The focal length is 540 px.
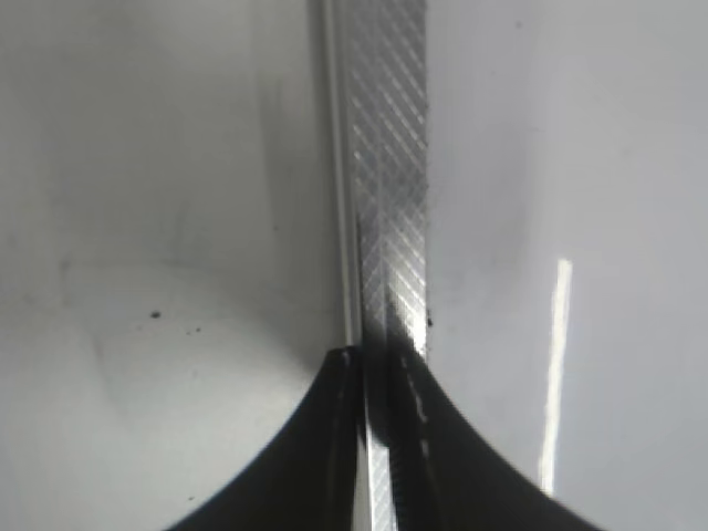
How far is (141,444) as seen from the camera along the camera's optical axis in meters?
0.116

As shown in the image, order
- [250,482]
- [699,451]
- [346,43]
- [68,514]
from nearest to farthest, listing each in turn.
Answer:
[250,482] → [346,43] → [68,514] → [699,451]

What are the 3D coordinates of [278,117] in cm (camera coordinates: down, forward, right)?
(-2.4, 10.0, -1.4)

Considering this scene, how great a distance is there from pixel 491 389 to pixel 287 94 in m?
0.082

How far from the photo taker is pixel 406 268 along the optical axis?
11.0 centimetres

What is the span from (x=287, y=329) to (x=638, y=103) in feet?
0.287

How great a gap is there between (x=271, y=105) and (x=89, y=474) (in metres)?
0.085

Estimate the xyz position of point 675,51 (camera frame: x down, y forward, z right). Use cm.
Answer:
(-4.1, 11.4, 6.7)

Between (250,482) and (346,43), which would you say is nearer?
(250,482)

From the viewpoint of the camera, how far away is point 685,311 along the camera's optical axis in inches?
5.39

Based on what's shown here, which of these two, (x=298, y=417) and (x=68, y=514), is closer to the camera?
(x=298, y=417)

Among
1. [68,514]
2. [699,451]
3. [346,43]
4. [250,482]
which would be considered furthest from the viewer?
[699,451]

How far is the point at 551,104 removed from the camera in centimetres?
11.0

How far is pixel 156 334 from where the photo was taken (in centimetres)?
10.9

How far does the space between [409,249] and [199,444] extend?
62 millimetres

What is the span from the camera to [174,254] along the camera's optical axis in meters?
0.104

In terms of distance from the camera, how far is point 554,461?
0.468 ft

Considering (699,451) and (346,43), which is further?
(699,451)

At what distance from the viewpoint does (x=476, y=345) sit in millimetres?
125

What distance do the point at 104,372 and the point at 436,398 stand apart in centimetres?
6.5

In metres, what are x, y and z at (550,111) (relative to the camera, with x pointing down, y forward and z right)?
(-0.028, 0.110, 0.040)

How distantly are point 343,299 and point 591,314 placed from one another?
61mm

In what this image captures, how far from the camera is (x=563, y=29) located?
0.347 ft
